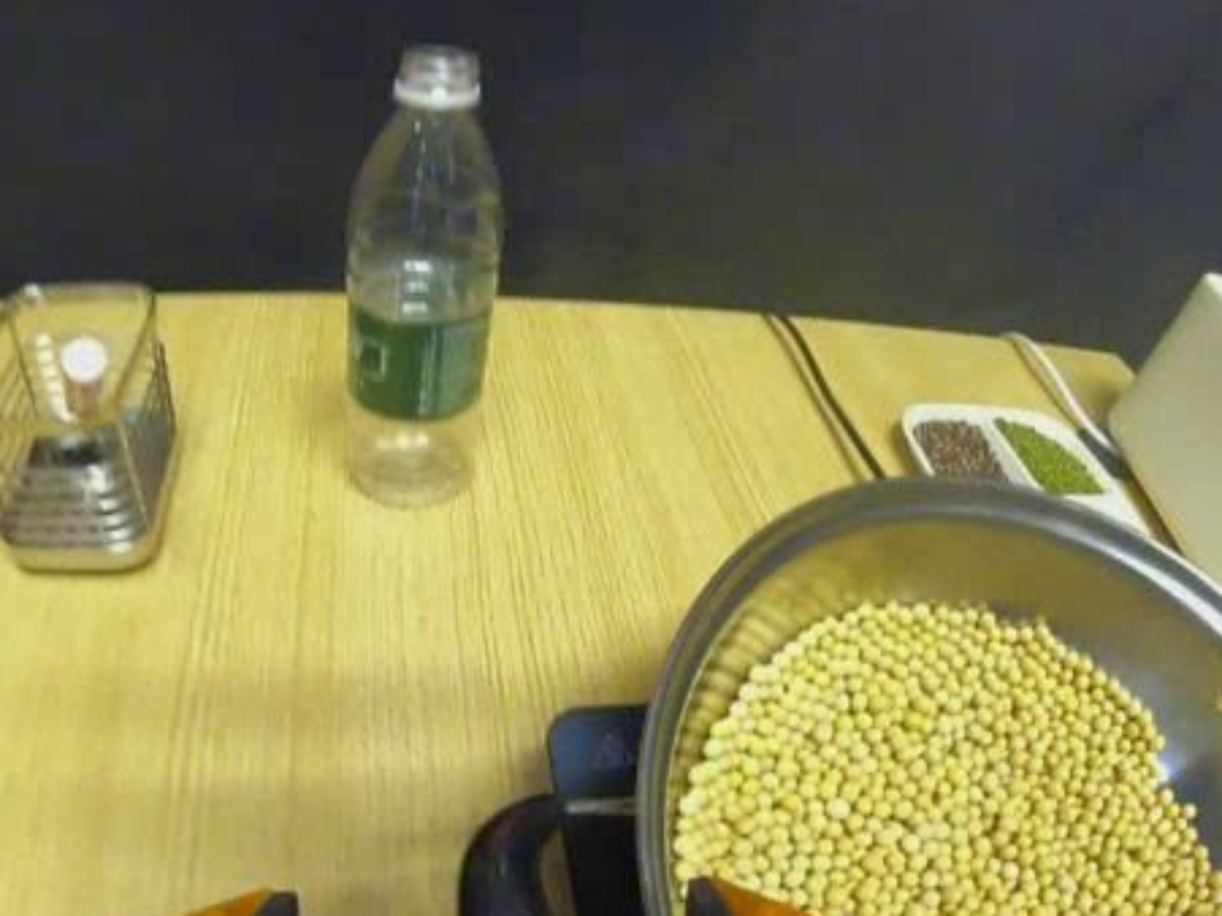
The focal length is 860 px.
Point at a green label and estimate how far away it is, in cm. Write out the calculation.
Position in the image: (415, 359)
Opposite edges: (350, 360), (483, 368)
Apparent size = √((483 - 350)² + (368 - 360)²) = 133 px
Real size ≈ 5.5 cm
Depth = focal length × real size / apparent size = 860 × 5.5 / 133 = 35.6 cm
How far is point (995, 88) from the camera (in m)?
0.46
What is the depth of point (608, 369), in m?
0.50
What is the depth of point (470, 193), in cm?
30.4
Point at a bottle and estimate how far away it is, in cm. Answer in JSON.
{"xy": [426, 201], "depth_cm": 29.9}
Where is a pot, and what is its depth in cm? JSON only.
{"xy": [944, 540], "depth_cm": 28.2}
